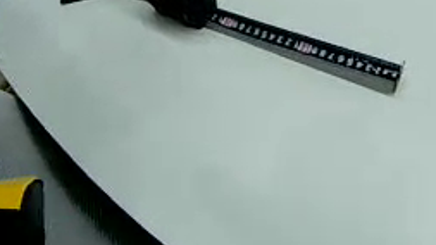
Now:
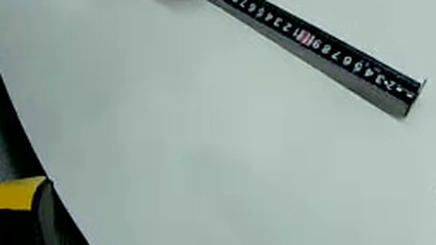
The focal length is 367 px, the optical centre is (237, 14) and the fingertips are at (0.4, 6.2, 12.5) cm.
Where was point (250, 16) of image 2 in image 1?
[256, 38]
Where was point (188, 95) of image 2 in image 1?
[218, 107]
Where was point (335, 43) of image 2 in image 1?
[329, 48]
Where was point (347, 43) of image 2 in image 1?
[337, 46]
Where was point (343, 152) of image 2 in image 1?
[351, 127]
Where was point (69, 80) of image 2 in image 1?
[111, 113]
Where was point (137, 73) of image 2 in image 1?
[170, 97]
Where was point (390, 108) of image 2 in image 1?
[380, 88]
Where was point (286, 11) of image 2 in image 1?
[286, 29]
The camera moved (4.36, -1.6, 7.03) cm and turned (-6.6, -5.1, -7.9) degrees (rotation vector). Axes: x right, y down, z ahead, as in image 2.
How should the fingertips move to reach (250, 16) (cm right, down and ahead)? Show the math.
In image 1: (256, 38)
Lens distortion: small
Corrected for the turn = (256, 38) rotated by (6.6, 5.1, 7.9) degrees = (288, 0)
Shift in x = 288 − 250 = 38 px
Pixels from centre = 288 − 237 = 51 px
Depth = (focal length × move right − pixels from centre × move ahead) ÷ shift = (367 × 4.36 − 51 × 7.03) ÷ 38 = (1600.12 − 358.53) ÷ 38 = 1241.59 ÷ 38 = 32.7 cm
Right of the camera = (x − centre x) × depth ÷ focal length = (250 − 237) × 32.7 ÷ 367 = 1.2 cm
Down from the camera = (y − centre y) × depth ÷ focal length = (16 − 14) × 32.7 ÷ 367 = 0.2 cm
Offset = (right, down, depth) − fingertips = (1.2, 0.2, 32.7) − (0.4, 6.2, 12.5) = (0.8, -6.0, 20.2) cm
Is that point where the fingertips would close? no
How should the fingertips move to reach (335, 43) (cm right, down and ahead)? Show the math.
In image 1: (329, 48)
Lens distortion: small
Corrected for the turn = (329, 48) rotated by (6.6, 5.1, 7.9) degrees = (361, 21)
Shift in x = 361 − 335 = 26 px
Pixels from centre = 361 − 237 = 124 px
Depth = (focal length × move right − pixels from centre × move ahead) ÷ shift = (367 × 4.36 − 124 × 7.03) ÷ 26 = (1600.12 − 871.72) ÷ 26 = 728.4 ÷ 26 = 28.0 cm
Right of the camera ≈ 7.6 cm
Down from the camera ≈ 2.4 cm
Offset = (right, down, depth) − fingertips = (7.6, 2.4, 28.0) − (0.4, 6.2, 12.5) = (7.2, -3.8, 15.5) cm
Is that point where the fingertips would close? no
